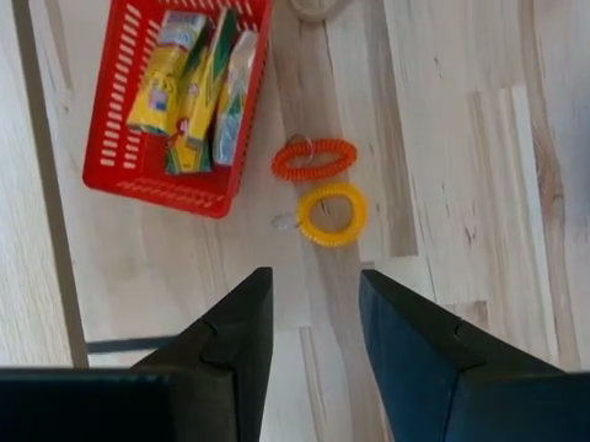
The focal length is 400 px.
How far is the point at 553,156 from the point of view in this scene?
288 mm

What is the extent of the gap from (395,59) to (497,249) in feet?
0.525

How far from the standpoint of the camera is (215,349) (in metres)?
0.063

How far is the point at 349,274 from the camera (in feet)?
1.034

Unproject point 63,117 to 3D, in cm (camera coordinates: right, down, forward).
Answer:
(-20.4, -9.1, 34.1)

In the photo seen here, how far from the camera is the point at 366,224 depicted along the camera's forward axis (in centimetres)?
31.0

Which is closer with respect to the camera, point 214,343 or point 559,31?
point 214,343

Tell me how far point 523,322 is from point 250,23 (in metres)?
0.293

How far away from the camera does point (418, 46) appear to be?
296 millimetres

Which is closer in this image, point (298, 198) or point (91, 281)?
point (298, 198)

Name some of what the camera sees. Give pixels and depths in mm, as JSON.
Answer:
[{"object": "red basket", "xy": [117, 146], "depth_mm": 303}]

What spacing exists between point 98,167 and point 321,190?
16.8cm

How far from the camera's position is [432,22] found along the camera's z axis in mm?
293

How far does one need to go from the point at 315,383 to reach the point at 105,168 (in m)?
0.238

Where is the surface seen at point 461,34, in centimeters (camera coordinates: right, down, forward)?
(12.0, -13.4, 29.1)

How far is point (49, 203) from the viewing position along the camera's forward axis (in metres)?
0.190

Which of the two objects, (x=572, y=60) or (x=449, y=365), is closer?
(x=449, y=365)

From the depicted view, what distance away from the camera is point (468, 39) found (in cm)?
29.1
